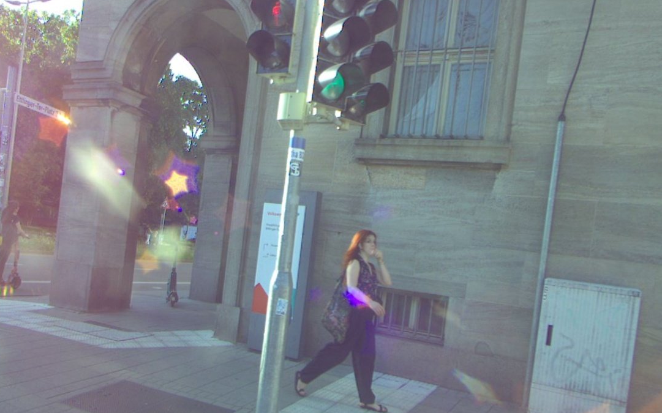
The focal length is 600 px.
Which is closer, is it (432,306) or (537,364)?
(537,364)

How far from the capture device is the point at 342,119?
4.20 metres

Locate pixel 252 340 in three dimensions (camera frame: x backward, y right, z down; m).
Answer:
(-7.21, -0.96, 1.57)

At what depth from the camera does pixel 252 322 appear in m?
7.66

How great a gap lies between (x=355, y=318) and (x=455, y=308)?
64.1 inches

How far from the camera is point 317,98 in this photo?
3.79 meters

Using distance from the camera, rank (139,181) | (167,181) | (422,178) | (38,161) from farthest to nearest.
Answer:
(167,181) → (38,161) → (139,181) → (422,178)

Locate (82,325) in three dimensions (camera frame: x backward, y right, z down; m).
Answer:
(-7.79, -3.39, 1.57)

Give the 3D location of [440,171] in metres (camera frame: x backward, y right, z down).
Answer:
(-7.01, 1.18, -0.37)

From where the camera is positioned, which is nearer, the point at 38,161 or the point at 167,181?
the point at 38,161

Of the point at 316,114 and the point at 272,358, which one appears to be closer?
the point at 316,114

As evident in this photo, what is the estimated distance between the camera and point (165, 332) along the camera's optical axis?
7828 mm

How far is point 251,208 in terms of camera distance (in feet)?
25.9

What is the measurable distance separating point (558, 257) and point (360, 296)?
227cm

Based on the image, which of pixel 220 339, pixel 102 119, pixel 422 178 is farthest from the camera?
pixel 102 119

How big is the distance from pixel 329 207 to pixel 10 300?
6.33 meters

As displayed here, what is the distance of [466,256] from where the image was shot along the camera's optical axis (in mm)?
6775

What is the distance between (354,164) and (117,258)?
4.33m

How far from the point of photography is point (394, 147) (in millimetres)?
7107

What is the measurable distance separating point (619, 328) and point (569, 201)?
4.24 feet

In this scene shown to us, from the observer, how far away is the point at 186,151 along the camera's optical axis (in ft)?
218

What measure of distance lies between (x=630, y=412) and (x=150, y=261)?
22616 millimetres

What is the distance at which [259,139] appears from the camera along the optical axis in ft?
26.0
